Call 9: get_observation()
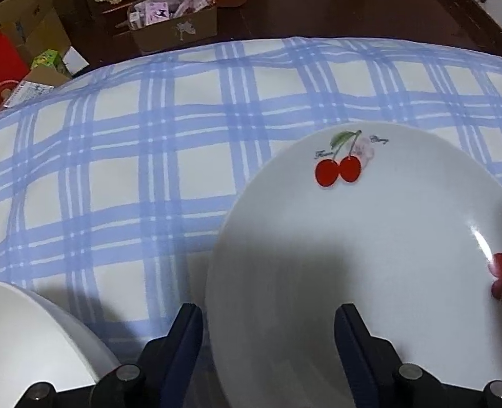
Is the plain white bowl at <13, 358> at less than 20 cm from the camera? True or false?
True.
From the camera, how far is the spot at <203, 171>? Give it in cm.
It's about 16.3 cm away.
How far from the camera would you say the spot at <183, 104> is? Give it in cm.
Roughly 17.7 cm.
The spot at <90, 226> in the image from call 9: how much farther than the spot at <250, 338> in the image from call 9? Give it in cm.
Roughly 2.5 cm.
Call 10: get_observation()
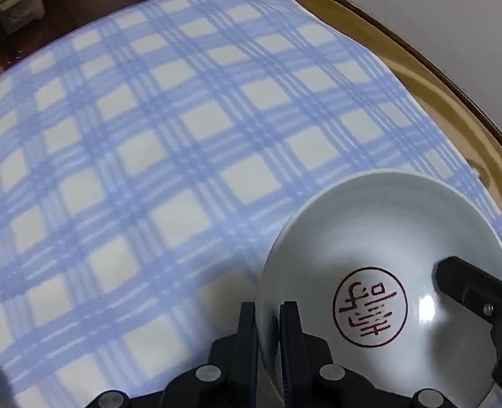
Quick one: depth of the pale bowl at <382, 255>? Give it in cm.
Looks like 14.6 cm.
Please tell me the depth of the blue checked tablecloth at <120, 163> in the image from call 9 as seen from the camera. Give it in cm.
Depth: 16.1 cm.
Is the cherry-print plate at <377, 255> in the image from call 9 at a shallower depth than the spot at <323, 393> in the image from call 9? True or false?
False.
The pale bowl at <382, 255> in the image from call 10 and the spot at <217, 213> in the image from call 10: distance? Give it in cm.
Around 9.7 cm.
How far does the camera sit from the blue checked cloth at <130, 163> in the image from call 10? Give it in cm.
It's 20.2 cm away.
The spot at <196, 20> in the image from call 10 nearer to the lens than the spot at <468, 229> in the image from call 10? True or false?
False.
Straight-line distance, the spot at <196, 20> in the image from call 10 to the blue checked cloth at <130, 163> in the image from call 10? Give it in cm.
Just about 17.3 cm.
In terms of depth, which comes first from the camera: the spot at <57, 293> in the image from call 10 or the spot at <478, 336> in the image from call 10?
The spot at <478, 336> in the image from call 10, by the look of it.
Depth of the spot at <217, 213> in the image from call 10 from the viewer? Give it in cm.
It's about 18.9 cm away.
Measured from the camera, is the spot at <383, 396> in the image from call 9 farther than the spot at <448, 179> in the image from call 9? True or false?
False.
